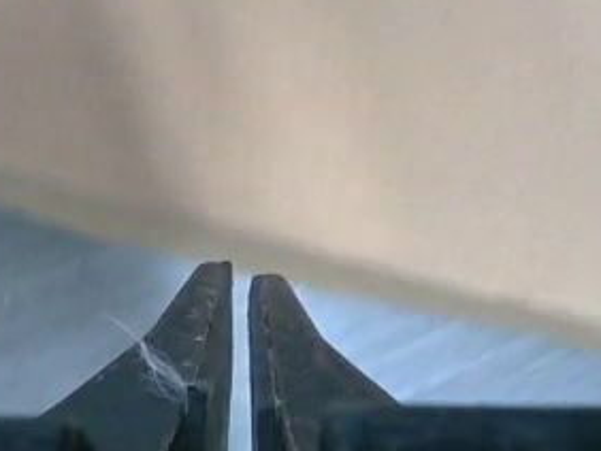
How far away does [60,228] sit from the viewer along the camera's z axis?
0.776 feet

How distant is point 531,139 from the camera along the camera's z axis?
0.696 ft

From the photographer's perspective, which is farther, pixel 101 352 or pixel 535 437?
pixel 101 352

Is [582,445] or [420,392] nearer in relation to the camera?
[582,445]

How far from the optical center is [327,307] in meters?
0.268

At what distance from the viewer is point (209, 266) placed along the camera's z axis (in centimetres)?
14.2

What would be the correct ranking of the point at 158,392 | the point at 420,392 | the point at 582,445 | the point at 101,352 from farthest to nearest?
the point at 420,392 → the point at 101,352 → the point at 158,392 → the point at 582,445

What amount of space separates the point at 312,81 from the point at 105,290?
0.094 m

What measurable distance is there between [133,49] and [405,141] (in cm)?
6.8

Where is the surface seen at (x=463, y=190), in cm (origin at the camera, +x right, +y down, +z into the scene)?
(3.9, -0.9, 20.6)

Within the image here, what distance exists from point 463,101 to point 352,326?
94mm

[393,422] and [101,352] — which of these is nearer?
[393,422]

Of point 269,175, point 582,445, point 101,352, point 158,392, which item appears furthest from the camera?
point 101,352

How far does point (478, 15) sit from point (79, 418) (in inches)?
6.20

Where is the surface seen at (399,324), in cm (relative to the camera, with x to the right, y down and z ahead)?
(3.2, 3.2, 27.7)

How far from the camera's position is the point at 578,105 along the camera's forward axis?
0.713ft

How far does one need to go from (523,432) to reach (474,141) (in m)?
0.176

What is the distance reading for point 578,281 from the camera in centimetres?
21.8

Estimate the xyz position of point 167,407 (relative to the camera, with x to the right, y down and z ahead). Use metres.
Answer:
(-0.014, 0.019, 0.086)

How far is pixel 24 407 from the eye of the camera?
0.233m

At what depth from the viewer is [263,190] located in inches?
7.30

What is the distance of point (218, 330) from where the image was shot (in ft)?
0.402

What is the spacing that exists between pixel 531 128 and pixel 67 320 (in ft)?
0.450
